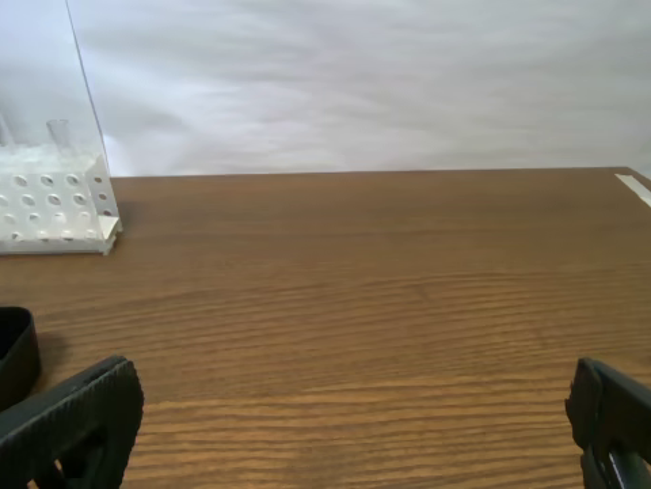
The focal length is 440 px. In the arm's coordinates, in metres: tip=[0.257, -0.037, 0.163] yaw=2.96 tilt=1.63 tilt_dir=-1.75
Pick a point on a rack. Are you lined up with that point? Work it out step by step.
Rack: pixel (11, 200)
Spot straight below the gripper: below the picture
Error right in the picture ≈ -0.327 m
Error up in the picture ≈ 0.276 m
Picture right, in the arm's axes = (cos(yaw), sin(yaw)) = (cos(2.96), sin(2.96)) = (-0.984, 0.181)
Picture up, in the arm's axes = (-sin(yaw), cos(yaw)) = (-0.181, -0.984)
Move = error right × picture right + error up × picture up = -0.327 × (-0.984, 0.181) + 0.276 × (-0.181, -0.984) = (0.272, -0.331) m
Goal = tip + move = (0.257, -0.037) + (0.272, -0.331) = (0.529, -0.368) m
Length of the move = √(0.272² + (-0.331)²) = 0.428 m
Lined up (within 0.02 m)? 0.428 ≥ 0.02, so no
